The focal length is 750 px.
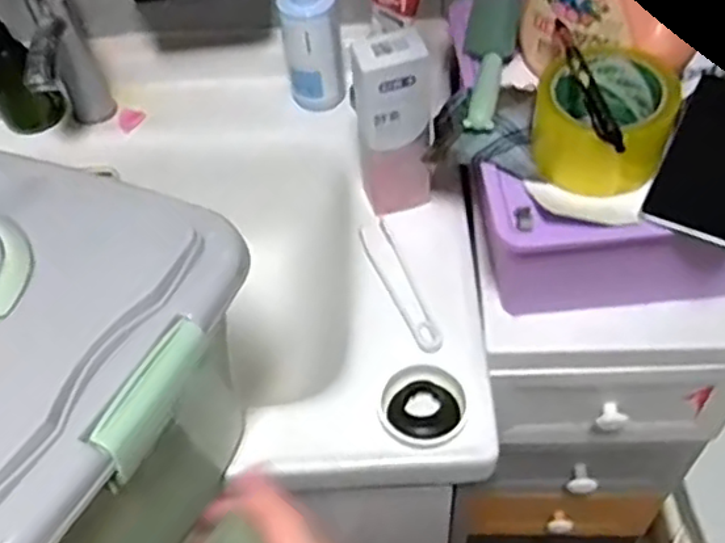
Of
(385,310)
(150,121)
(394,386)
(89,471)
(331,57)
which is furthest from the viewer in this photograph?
(150,121)

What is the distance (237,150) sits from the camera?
2.762ft

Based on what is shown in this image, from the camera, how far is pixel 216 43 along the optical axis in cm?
83.6

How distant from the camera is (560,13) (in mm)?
591

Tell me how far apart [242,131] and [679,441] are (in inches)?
22.07

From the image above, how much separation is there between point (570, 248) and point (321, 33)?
1.127ft

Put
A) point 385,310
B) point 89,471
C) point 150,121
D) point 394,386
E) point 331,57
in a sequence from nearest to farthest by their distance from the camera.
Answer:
point 89,471 → point 394,386 → point 385,310 → point 331,57 → point 150,121

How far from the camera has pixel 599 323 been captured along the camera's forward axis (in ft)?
2.064

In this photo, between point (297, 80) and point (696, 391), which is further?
point (297, 80)

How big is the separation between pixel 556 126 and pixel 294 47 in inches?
11.91

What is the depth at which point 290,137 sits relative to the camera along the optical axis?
2.729ft

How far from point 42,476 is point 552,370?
42.8 centimetres

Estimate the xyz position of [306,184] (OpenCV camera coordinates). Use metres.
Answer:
(-0.062, -0.097, 0.829)

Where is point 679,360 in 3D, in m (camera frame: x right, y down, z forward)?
(0.263, 0.074, 0.623)

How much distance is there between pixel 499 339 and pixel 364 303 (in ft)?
0.402

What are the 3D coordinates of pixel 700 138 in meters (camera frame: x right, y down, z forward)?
(0.259, -0.102, 0.576)

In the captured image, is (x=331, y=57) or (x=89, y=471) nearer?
(x=89, y=471)

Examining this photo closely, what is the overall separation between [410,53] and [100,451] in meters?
0.390

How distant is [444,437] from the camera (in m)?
0.563

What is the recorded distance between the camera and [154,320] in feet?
1.339

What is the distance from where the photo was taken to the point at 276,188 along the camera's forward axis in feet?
2.746

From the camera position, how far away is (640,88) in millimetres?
573

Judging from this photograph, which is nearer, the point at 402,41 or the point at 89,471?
the point at 89,471
